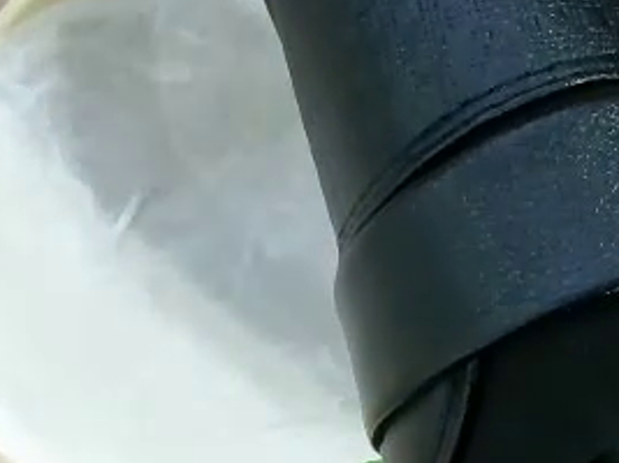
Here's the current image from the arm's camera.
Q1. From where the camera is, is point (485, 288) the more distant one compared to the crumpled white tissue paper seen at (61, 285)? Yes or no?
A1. No.

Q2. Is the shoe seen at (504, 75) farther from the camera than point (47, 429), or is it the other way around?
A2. point (47, 429)

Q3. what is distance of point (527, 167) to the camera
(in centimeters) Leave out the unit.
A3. 9

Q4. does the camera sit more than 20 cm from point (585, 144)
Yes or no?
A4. No.

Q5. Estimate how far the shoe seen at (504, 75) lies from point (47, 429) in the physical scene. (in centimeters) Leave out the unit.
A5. 28

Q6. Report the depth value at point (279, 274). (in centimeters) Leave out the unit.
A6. 23

